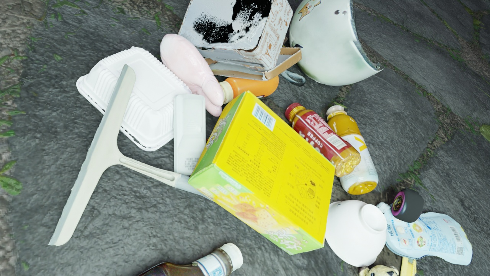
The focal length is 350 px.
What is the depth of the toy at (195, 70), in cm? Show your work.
Edge pixels: (162, 38), (223, 102)
Real size ≈ 15.2 cm
Size in pixels = √((223 − 162)² + (102 − 38)²) = 88 px
Depth = focal length × real size ÷ size in pixels = 350 × 15.2 ÷ 88 = 60.5 cm
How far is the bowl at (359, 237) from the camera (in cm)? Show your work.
Edge pixels: (356, 200), (356, 267)
Real size ≈ 11.3 cm
Size in pixels = 267 − 200 = 67 px
Depth = focal length × real size ÷ size in pixels = 350 × 11.3 ÷ 67 = 59.0 cm
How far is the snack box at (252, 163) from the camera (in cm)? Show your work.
Edge pixels: (207, 140), (326, 224)
Real size ≈ 22.1 cm
Size in pixels = √((326 − 207)² + (224 − 140)²) = 146 px
Depth = focal length × real size ÷ size in pixels = 350 × 22.1 ÷ 146 = 53.0 cm
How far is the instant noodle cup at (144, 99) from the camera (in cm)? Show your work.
Edge pixels: (94, 65), (173, 137)
Real size ≈ 17.4 cm
Size in pixels = √((173 − 94)² + (137 − 65)²) = 107 px
Depth = focal length × real size ÷ size in pixels = 350 × 17.4 ÷ 107 = 56.9 cm
